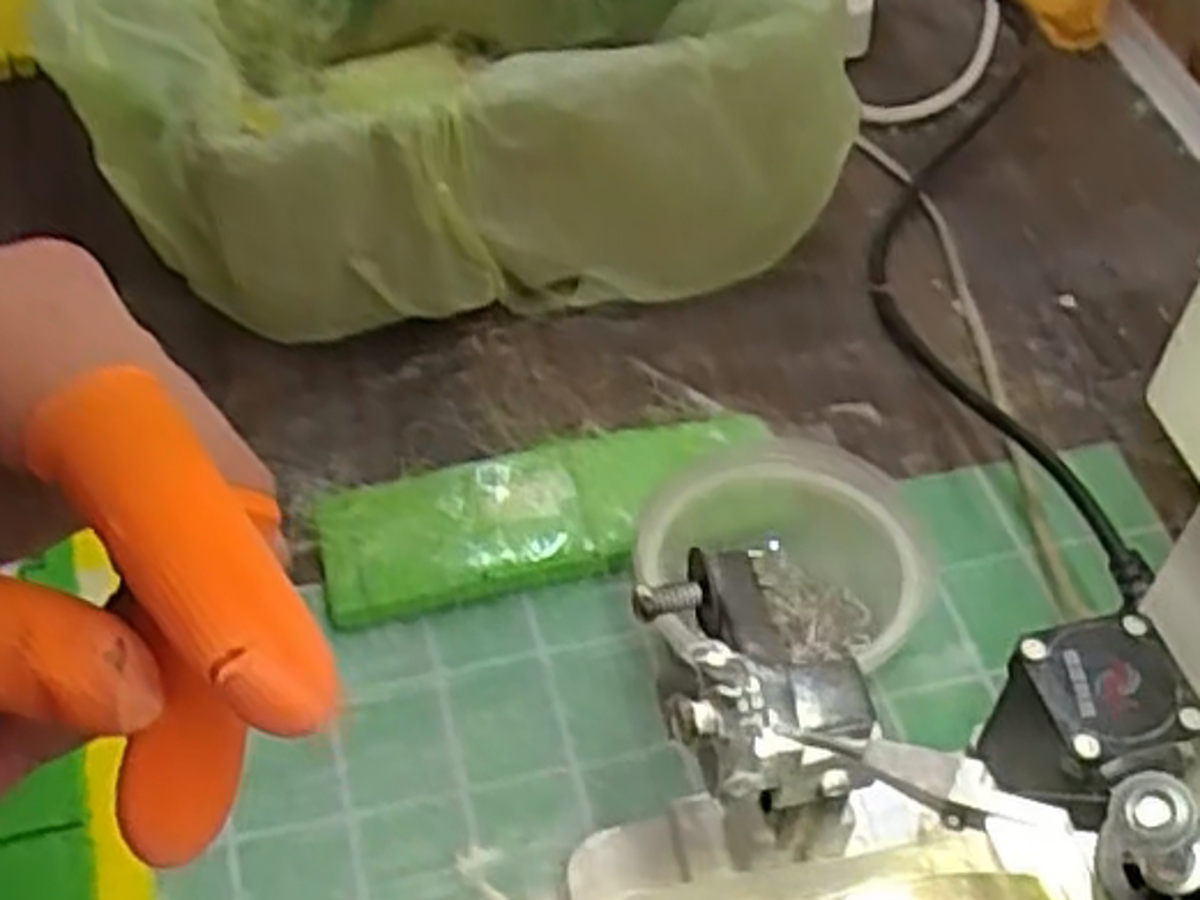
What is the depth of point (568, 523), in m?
0.539
